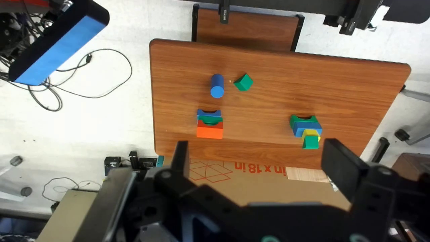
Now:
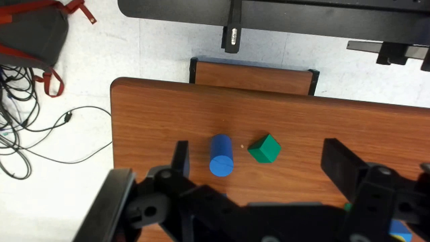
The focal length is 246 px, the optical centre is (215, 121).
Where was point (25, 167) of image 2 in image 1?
[56, 101]
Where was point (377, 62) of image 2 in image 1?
[324, 22]
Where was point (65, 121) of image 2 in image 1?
[86, 62]
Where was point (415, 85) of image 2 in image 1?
[387, 28]
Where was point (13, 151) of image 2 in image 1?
[45, 88]
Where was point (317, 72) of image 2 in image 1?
[303, 18]
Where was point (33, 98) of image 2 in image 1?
hidden
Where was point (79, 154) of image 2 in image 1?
[101, 90]
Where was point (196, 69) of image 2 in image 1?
[198, 15]
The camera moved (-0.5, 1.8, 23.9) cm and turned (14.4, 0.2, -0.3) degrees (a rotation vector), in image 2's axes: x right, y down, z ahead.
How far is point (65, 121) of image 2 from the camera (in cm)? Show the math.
Match in image 1: (86, 62)
Lens distortion: small
Corrected for the turn = (86, 62) rotated by (-14.4, -0.2, 0.3) degrees = (89, 124)
Parallax in x = 89 - 65 = 24 px
Pixels from centre = 89 - 215 = -126 px
Depth = (focal length * move right - pixels from centre * move ahead) / parallax = (246 * (-0.5) - (-126) * 23.9) / 24 = (-123 - (-3011.4)) / 24 = 2888.4 / 24 = 120.4 cm
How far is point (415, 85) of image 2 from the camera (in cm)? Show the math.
Match in image 1: (387, 28)
Lens distortion: small
Corrected for the turn = (387, 28) rotated by (-14.4, -0.2, 0.3) degrees = (376, 95)
Parallax in x = 376 - 415 = -39 px
Pixels from centre = 376 - 215 = 161 px
Depth = (focal length * move right - pixels from centre * move ahead) / parallax = (246 * (-0.5) - 161 * 23.9) / (-39) = (-123 - 3847.9) / (-39) = -3970.9 / (-39) = 101.8 cm
